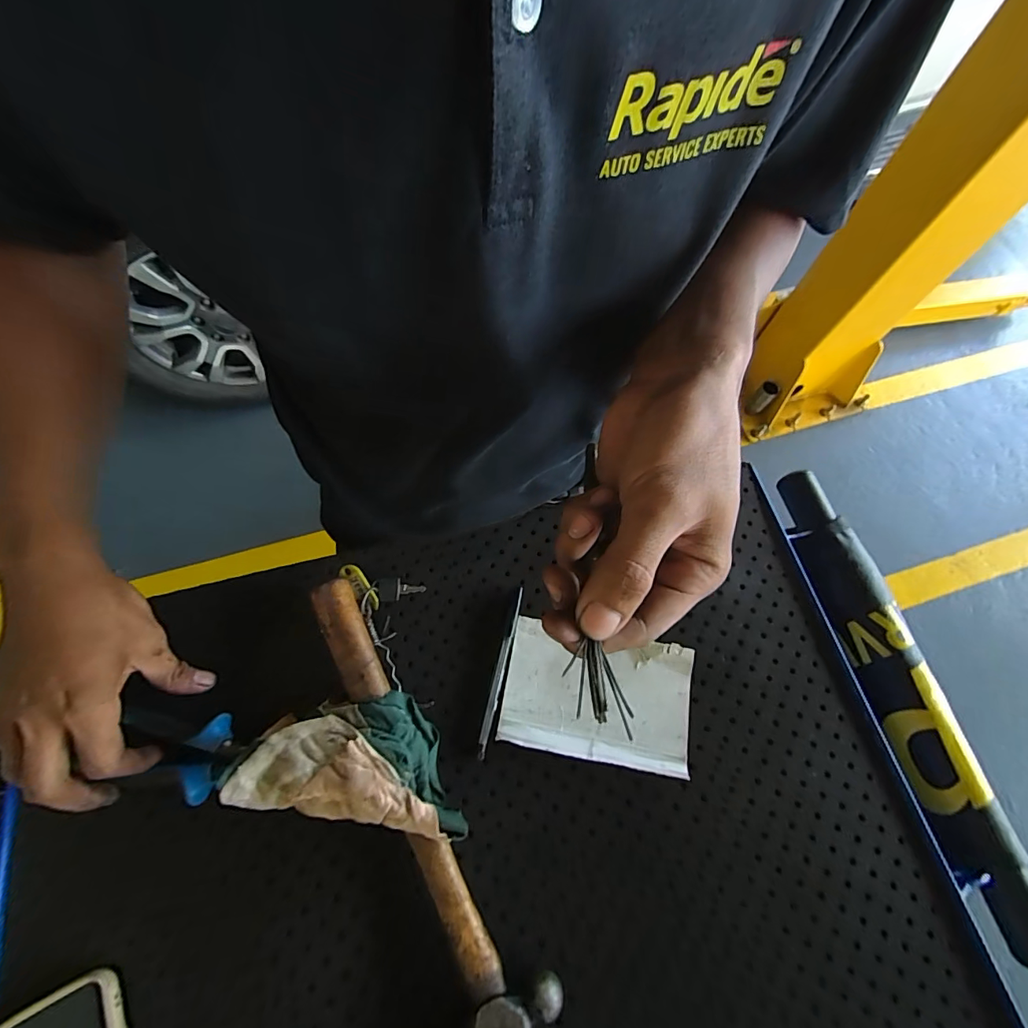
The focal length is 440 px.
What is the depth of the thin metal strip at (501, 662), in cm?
37.3
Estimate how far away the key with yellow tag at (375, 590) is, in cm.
38.7
